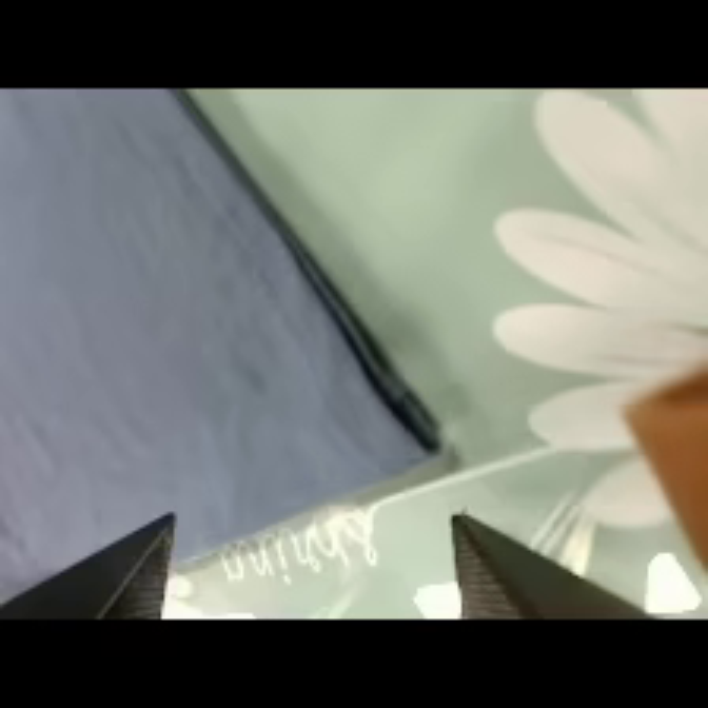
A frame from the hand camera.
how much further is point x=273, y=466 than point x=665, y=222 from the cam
111 millimetres
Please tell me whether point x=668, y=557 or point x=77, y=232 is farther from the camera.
point x=77, y=232
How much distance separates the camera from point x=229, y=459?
253 millimetres
